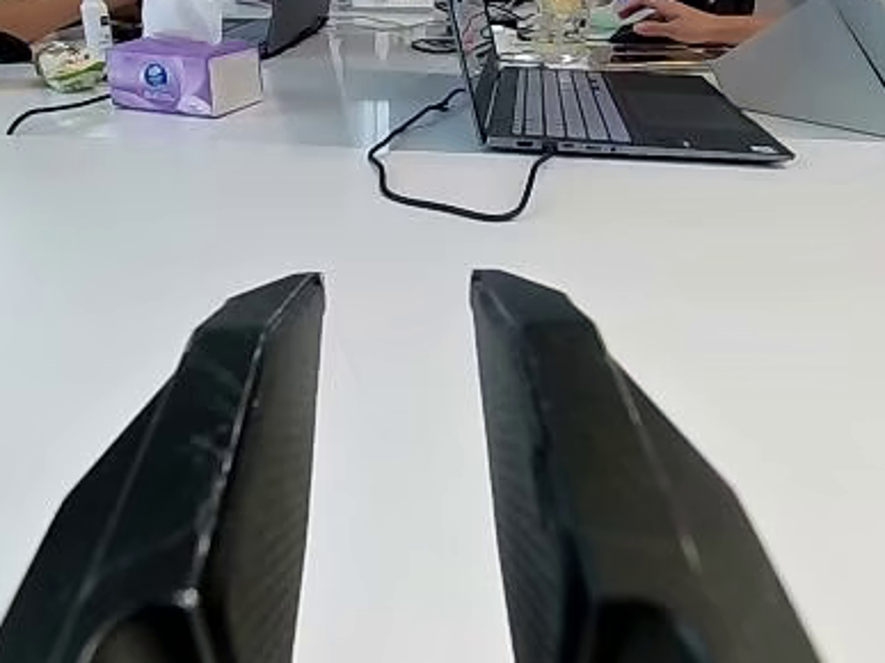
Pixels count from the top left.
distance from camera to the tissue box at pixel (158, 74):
674 millimeters
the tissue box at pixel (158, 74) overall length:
145 millimeters
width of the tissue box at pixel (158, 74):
70 millimeters
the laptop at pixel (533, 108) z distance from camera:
663 millimeters
